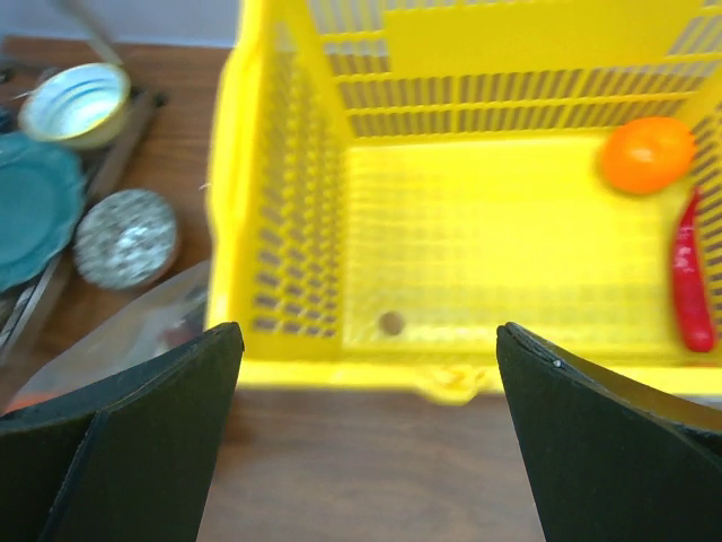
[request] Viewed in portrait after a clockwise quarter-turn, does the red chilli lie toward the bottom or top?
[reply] bottom
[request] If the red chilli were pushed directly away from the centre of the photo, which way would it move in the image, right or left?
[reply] right
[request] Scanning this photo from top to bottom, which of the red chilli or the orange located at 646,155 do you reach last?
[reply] the red chilli
